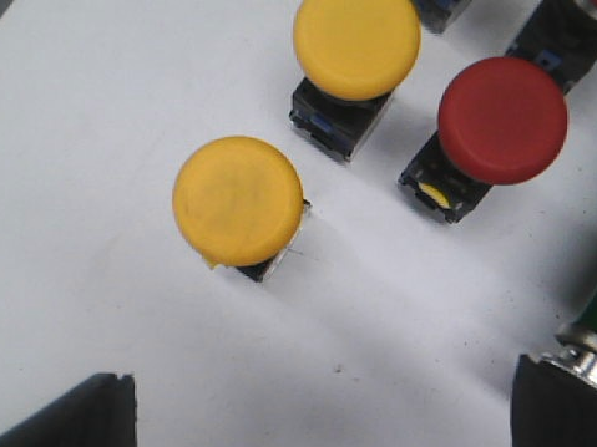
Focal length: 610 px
Query: Sweeping your eyes left to right across the picture, which one do you see second, the yellow button at pixel 355,46 or the red button at pixel 502,115?
Result: The red button.
Query: Would the red button at pixel 502,115 survive a crop that discards the left half of the image?
Result: Yes.
